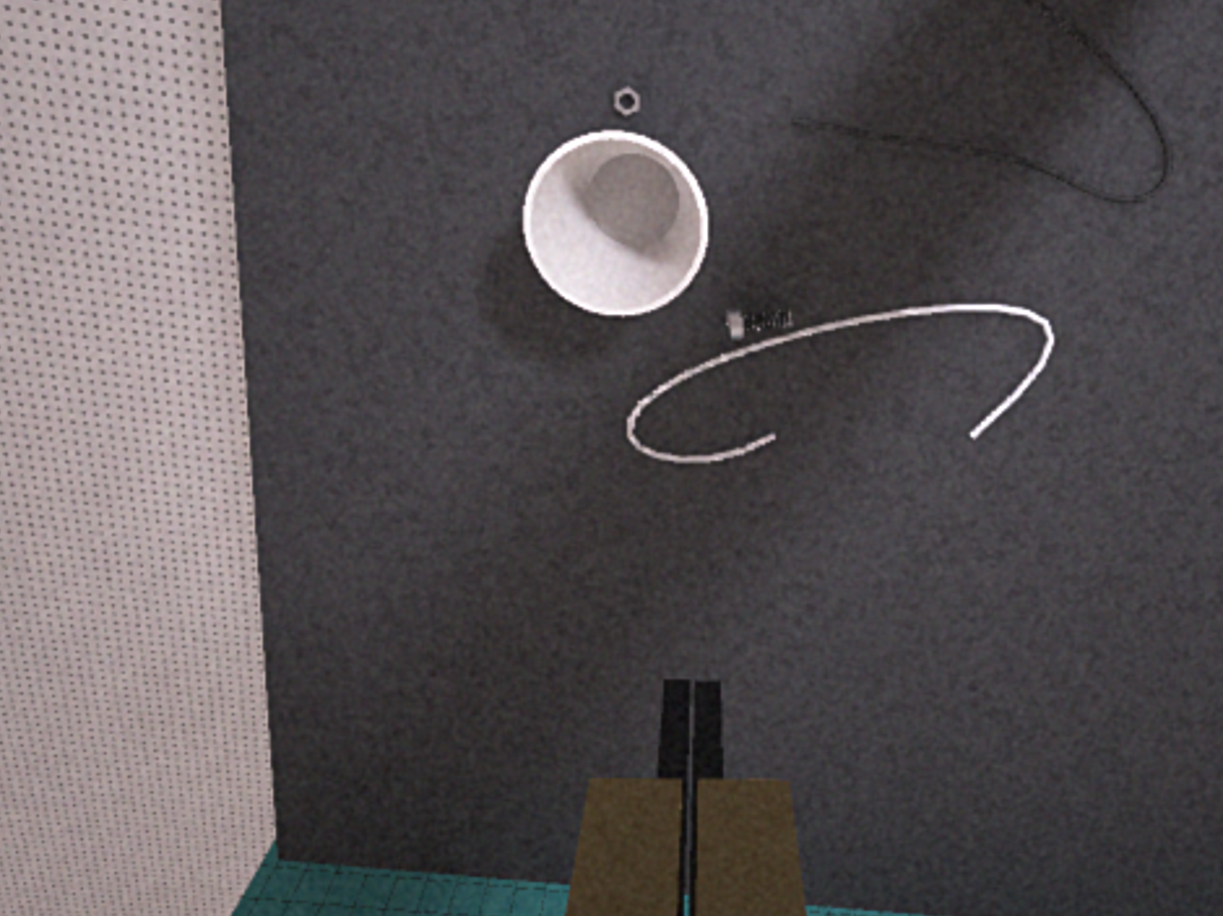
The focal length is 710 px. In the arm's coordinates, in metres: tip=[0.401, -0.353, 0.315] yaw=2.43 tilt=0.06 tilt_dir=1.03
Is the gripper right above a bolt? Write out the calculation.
Bolt: at (755, 321)
Spot straight below the gripper: (697, 308)
Error right in the picture ≈ 0.035 m
Error up in the picture ≈ -0.003 m
Picture right, in the arm's axes = (cos(yaw), sin(yaw)) = (cos(2.43), sin(2.43)) = (-0.757, 0.653)
Picture up, in the arm's axes = (-sin(yaw), cos(yaw)) = (-0.653, -0.757)
Move = error right × picture right + error up × picture up = 0.035 × (-0.757, 0.653) + (-0.003) × (-0.653, -0.757) = (-0.025, 0.025) m
Target = tip + move = (0.401, -0.353) + (-0.025, 0.025) = (0.376, -0.328) m
Distance to move = √((-0.025)² + 0.025²) = 0.035 m
Lined up (within 0.02 m)? 0.035 ≥ 0.02, so no
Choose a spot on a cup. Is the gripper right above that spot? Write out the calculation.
Cup: at (615, 222)
Spot straight below the gripper: (697, 308)
Error right in the picture ≈ -0.049 m
Error up in the picture ≈ 0.052 m
Picture right, in the arm's axes = (cos(yaw), sin(yaw)) = (cos(2.43), sin(2.43)) = (-0.757, 0.653)
Picture up, in the arm's axes = (-sin(yaw), cos(yaw)) = (-0.653, -0.757)
Move = error right × picture right + error up × picture up = -0.049 × (-0.757, 0.653) + 0.052 × (-0.653, -0.757) = (0.003, -0.071) m
Target = tip + move = (0.401, -0.353) + (0.003, -0.071) = (0.404, -0.424) m
Distance to move = √(0.003² + (-0.071)²) = 0.071 m
Lined up (within 0.02 m)? 0.071 ≥ 0.02, so no
